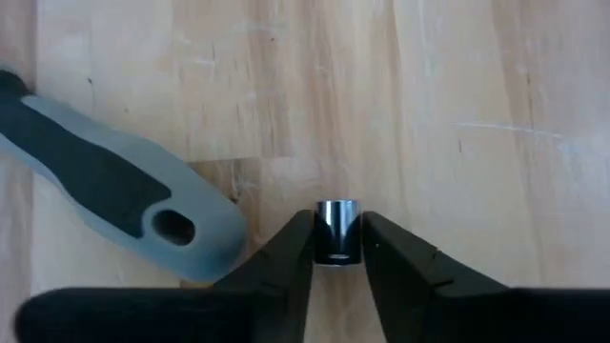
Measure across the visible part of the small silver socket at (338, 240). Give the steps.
True size ≈ 2.0 cm
Endpoints: (338, 200), (338, 265)
Size in pixels = 265 - 200 = 65 px
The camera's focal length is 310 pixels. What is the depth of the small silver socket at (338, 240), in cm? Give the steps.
Distance = focal length * true size / size in pixels = 310 * 2.0 / 65 = 9.5 cm
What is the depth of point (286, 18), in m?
0.117
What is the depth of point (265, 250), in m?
0.074
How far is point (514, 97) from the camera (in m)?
0.124
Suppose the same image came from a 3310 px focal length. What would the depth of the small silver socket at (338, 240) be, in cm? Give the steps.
Distance = focal length * true size / size in pixels = 3310 * 2.0 / 65 = 101.8 cm
